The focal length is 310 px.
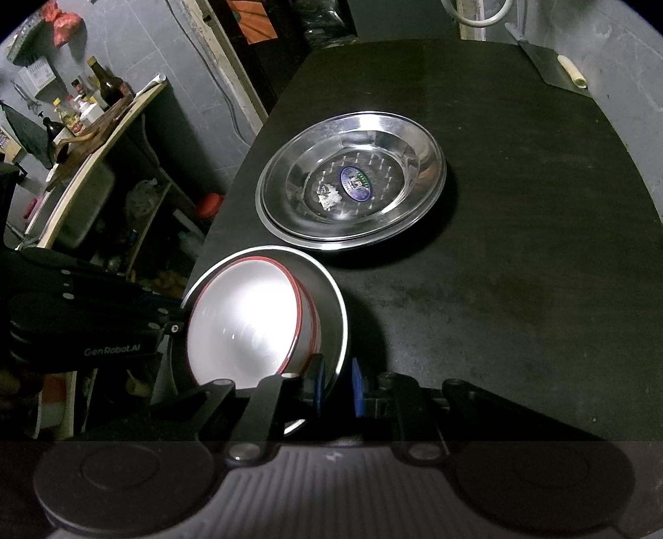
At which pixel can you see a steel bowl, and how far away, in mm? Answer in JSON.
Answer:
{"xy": [333, 314], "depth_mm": 158}

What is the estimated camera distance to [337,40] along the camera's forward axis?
1.264 metres

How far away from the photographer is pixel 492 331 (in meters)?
0.189

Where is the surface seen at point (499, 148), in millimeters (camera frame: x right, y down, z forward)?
(165, -141, 256)

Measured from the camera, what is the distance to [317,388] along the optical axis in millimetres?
109

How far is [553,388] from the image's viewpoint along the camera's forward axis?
6.27 inches

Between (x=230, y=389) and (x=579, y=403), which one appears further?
(x=579, y=403)

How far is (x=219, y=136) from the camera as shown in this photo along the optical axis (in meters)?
1.002

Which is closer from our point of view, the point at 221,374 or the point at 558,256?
the point at 221,374

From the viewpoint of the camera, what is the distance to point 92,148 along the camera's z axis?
0.626 meters

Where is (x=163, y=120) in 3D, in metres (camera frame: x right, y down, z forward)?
(-0.663, -0.643, 0.917)

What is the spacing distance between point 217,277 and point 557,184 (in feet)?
0.978

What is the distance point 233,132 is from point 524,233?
1077mm

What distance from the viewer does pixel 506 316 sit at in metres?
0.191

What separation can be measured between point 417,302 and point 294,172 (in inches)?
6.69

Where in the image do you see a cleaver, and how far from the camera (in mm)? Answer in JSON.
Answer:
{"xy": [555, 70], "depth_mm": 295}

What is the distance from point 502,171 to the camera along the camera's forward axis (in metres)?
0.244

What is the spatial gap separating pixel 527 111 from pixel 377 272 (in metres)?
0.285

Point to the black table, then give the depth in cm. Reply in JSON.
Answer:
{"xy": [517, 270], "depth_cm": 20.2}

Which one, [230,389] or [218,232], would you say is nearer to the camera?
[230,389]
